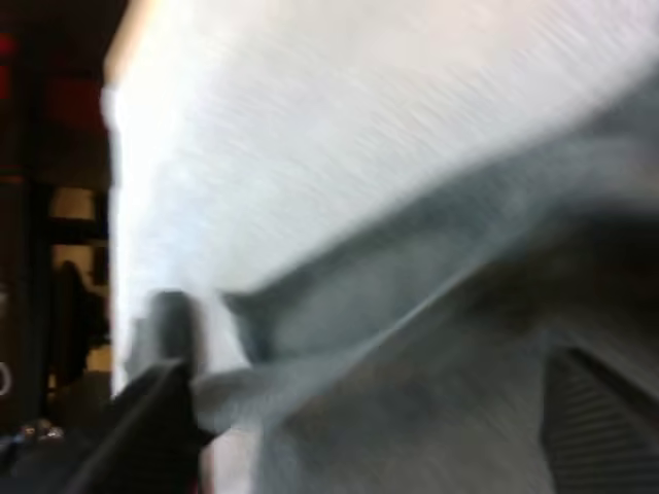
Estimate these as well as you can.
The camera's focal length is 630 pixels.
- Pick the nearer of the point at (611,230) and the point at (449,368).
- the point at (611,230)
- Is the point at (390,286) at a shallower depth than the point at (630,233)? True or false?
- false
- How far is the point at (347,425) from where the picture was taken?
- 268 mm
